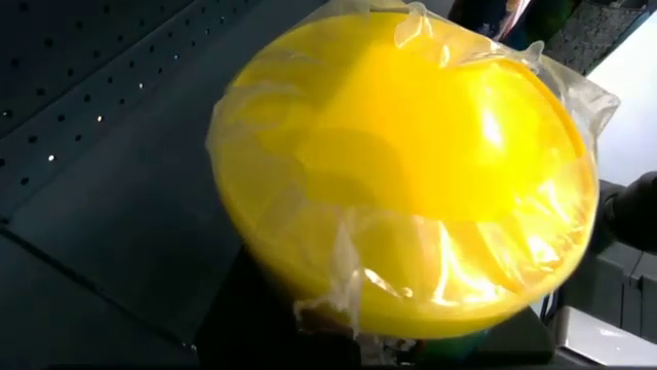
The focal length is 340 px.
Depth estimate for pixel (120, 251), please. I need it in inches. 9.5 inches
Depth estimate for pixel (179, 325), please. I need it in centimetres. 22.4 centimetres
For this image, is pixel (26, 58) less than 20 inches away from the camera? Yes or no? yes
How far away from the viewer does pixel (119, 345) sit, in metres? 0.213 metres
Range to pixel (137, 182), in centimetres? 27.0 centimetres
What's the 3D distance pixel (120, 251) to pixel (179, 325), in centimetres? 7.0 centimetres
